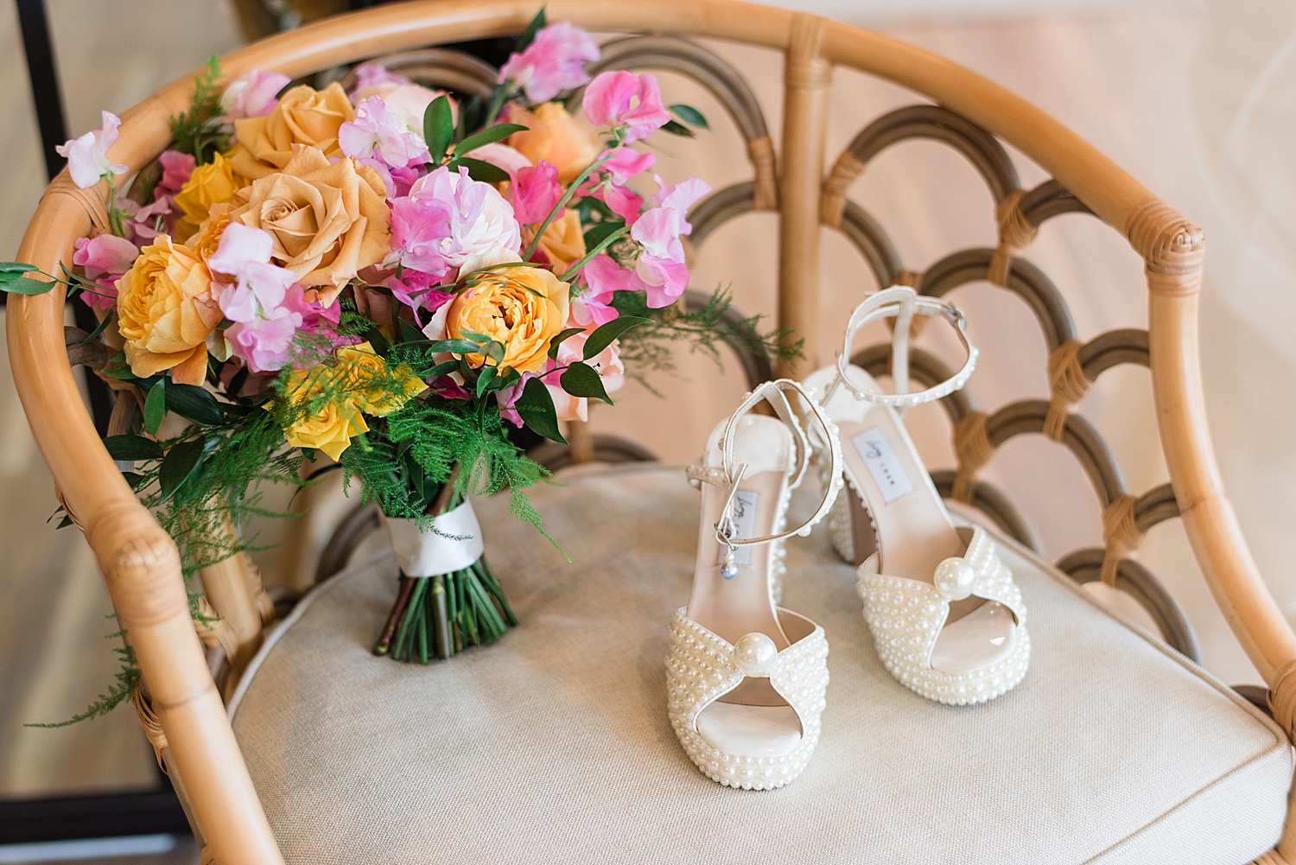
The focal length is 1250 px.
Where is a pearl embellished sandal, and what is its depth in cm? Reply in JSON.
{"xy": [914, 532], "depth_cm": 71.7}
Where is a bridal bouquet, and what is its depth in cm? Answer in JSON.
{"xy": [383, 297], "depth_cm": 57.3}
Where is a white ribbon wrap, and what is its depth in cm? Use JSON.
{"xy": [437, 545], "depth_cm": 65.8}
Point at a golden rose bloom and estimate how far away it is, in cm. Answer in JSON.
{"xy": [320, 218], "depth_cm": 53.6}
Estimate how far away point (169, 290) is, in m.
0.53
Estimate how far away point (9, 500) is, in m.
0.94
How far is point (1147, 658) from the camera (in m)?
0.66
